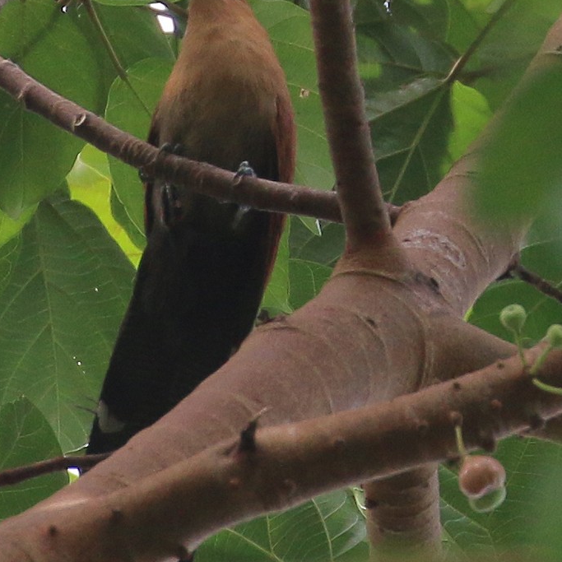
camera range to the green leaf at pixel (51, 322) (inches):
37.6
